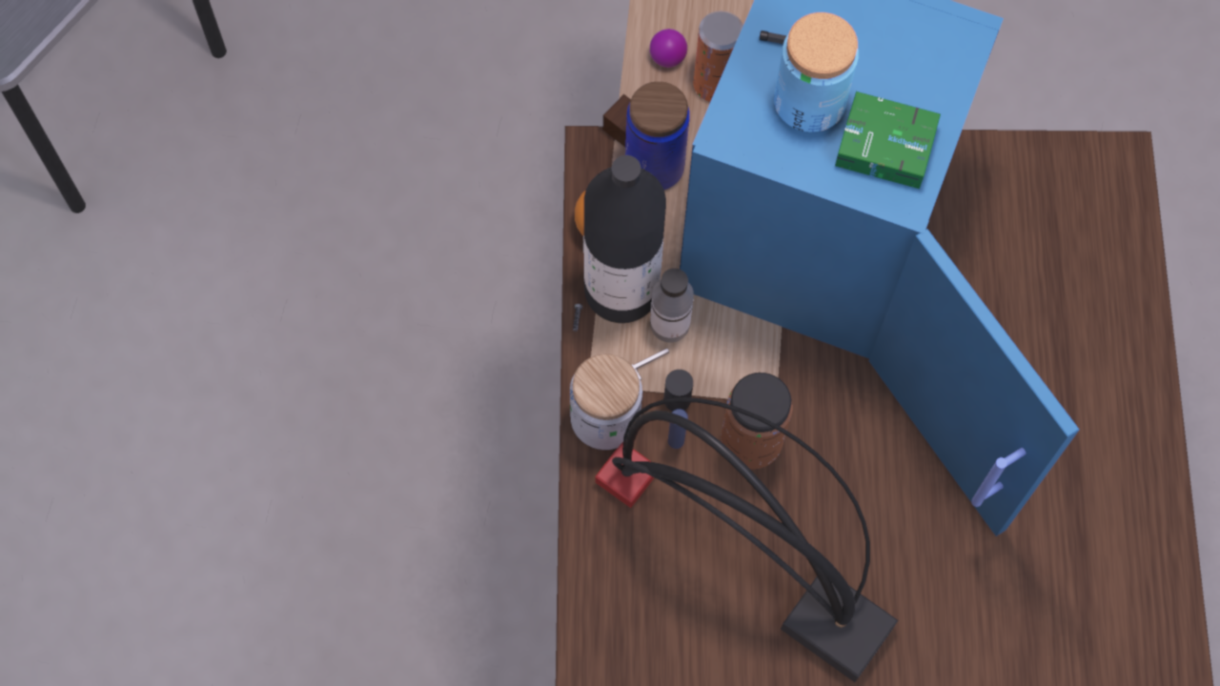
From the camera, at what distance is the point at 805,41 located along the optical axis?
181.1cm

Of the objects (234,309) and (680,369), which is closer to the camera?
(680,369)

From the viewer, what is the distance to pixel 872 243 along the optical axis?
1929 millimetres

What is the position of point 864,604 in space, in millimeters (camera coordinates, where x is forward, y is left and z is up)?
(2053, -277, -284)

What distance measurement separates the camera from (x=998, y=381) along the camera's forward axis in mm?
1874

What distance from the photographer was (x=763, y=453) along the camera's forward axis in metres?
2.086

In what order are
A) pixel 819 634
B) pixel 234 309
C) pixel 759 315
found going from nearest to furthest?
1. pixel 819 634
2. pixel 759 315
3. pixel 234 309

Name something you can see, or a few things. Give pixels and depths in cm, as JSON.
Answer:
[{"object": "bottle", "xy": [671, 306], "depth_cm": 210.8}, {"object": "box", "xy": [887, 140], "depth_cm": 187.5}]

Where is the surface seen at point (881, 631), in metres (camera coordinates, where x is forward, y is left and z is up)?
(2.043, -0.293, -0.312)

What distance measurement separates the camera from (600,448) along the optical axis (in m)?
2.138

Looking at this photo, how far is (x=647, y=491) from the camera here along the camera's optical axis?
83.95 inches

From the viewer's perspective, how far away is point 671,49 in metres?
2.293

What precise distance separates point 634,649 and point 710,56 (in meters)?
0.693

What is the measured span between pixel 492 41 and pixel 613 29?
8.67 inches

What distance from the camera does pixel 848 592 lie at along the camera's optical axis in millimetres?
1986

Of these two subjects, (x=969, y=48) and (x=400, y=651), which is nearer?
(x=969, y=48)

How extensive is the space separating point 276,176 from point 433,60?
1.161 feet

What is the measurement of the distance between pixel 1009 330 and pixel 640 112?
502mm
